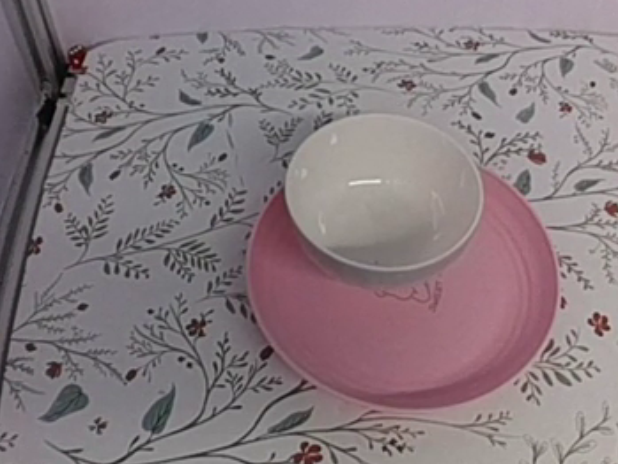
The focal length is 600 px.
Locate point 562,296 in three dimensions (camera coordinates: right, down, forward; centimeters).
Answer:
(17.1, 4.5, 38.3)

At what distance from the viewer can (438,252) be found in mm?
354

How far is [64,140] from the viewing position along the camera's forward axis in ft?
1.53

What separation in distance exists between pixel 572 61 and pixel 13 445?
22.20 inches

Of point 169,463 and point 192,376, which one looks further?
point 192,376

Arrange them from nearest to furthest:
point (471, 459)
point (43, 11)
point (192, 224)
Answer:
point (471, 459) < point (192, 224) < point (43, 11)

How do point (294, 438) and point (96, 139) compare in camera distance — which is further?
point (96, 139)

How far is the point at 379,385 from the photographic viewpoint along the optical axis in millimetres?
346

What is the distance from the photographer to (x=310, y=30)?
0.55 meters

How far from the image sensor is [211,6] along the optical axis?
52.4 cm

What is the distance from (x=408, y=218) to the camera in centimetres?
38.6

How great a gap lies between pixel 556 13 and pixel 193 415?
1.616ft

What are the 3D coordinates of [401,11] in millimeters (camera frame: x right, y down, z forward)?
(85, -208, 538)

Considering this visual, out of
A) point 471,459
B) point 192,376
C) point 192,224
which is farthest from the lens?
point 192,224

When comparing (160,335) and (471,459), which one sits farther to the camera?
(160,335)

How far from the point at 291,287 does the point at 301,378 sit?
0.06 m

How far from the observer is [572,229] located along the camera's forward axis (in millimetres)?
414

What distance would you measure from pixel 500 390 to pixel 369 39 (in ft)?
1.12

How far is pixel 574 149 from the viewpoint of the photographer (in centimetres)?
46.1

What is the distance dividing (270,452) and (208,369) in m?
0.06

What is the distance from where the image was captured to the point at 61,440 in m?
0.33

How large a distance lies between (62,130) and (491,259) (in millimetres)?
355

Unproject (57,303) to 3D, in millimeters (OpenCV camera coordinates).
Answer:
(-169, 49, 381)
